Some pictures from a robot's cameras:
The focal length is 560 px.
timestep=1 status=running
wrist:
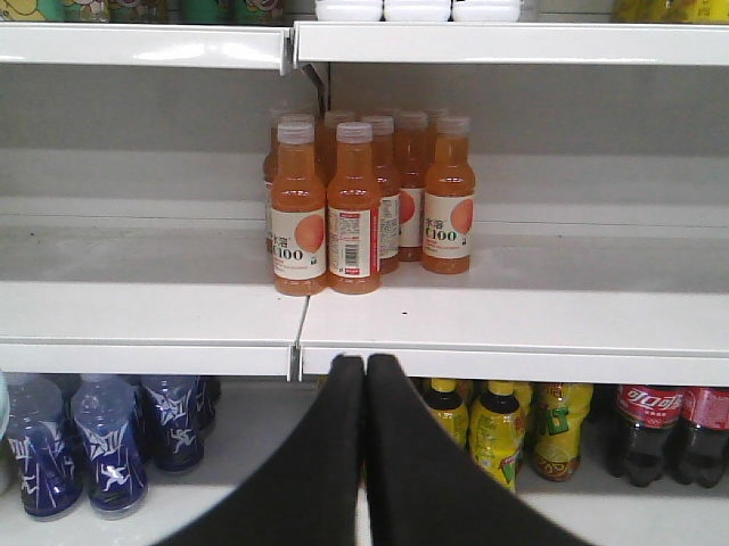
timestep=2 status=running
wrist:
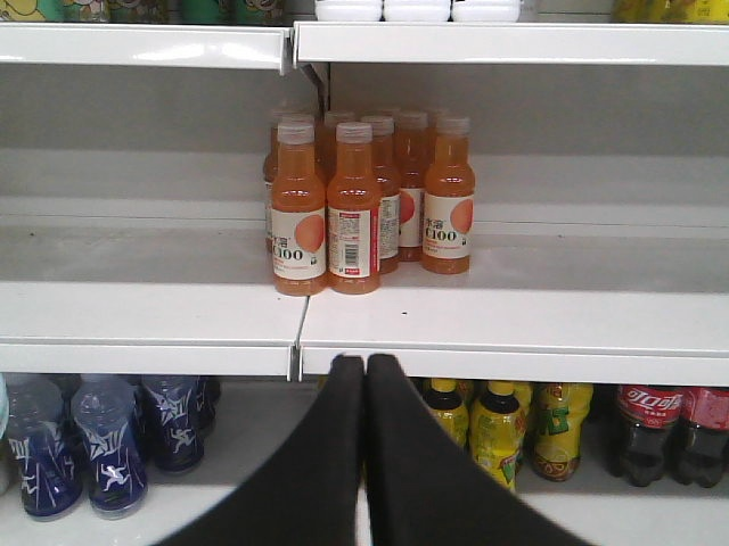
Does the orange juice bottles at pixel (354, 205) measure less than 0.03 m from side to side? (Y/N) N
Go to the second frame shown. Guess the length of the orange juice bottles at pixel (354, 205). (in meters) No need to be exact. 0.20
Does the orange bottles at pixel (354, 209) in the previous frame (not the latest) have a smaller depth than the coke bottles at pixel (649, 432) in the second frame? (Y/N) Y
